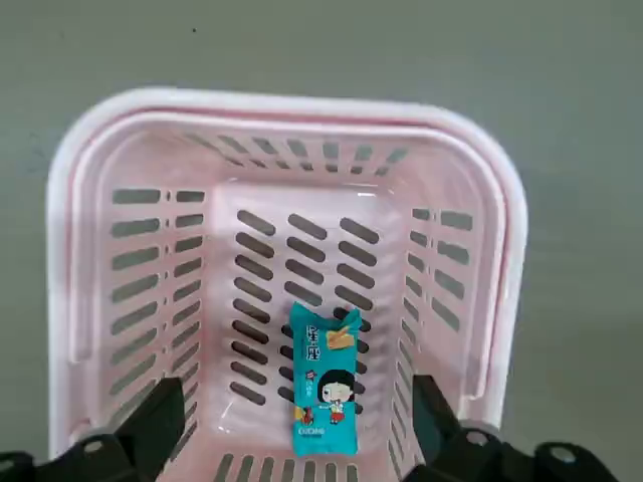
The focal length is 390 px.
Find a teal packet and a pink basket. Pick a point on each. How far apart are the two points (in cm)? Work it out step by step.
Teal packet: at (325, 343), depth: about 28.4 cm
Pink basket: at (206, 210), depth: about 29.8 cm
Offset across the image: about 13.4 cm
Depth offset = 29.8 - 28.4 = 1.4 cm
Straight-line distance = sqrt(offset across the image^2 + depth offset^2) = sqrt(13.4^2 + 1.4^2) = 13.5 cm
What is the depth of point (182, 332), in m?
0.276
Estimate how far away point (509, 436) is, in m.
0.328
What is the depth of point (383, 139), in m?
0.159
